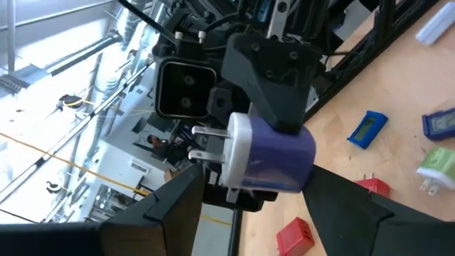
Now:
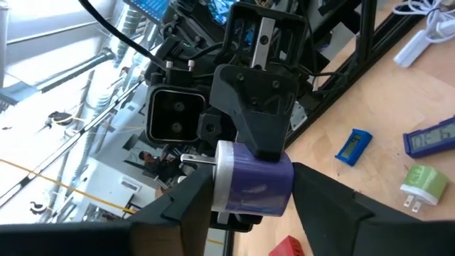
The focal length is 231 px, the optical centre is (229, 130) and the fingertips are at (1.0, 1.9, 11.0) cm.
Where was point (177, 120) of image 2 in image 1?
[186, 95]
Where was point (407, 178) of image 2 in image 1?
[425, 161]
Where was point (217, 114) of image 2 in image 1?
[229, 89]
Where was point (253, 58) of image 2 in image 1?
[269, 28]
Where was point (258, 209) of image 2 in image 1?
[274, 185]
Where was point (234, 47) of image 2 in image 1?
[248, 17]
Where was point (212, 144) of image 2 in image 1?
[223, 120]
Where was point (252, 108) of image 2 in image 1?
[267, 80]
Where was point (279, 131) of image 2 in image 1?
[299, 102]
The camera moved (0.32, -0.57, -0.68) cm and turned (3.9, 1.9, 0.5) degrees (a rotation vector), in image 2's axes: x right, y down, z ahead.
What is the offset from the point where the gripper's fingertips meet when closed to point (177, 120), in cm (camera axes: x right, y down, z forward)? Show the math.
In image 1: (186, 95)
Lens distortion: small
Without the rotation = (186, 95) rotated by (-3.9, -1.9, -0.5) degrees = (178, 111)
Shift in y = 111 − 120 = -9 px, too small to triangulate
Depth by eye ≈ 19.8 cm
Right of the camera = (x − centre x) × depth ÷ focal length = (177 − 229) × 19.8 ÷ 231 = -4.5 cm
Down from the camera = (y − centre y) × depth ÷ focal length = (120 − 130) × 19.8 ÷ 231 = -0.9 cm
Offset = (right, down, depth) − fingertips = (-4.5, -0.9, 19.8) − (1.0, 1.9, 11.0) = (-5.5, -2.8, 8.8) cm
If I closed now, would that point be between the fingertips? no
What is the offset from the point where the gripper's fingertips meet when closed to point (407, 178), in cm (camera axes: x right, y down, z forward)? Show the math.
In image 1: (425, 161)
Lens distortion: small
Without the rotation = (425, 161) rotated by (-3.9, -1.9, -0.5) degrees = (415, 174)
Shift in x = 415 − 407 = 8 px, too small to triangulate
Depth by eye ≈ 26.6 cm
Right of the camera ≈ 20.8 cm
Down from the camera ≈ 5.6 cm
Offset = (right, down, depth) − fingertips = (20.8, 5.6, 26.6) − (1.0, 1.9, 11.0) = (19.8, 3.7, 15.6) cm
If I closed now, would that point be between the fingertips? no
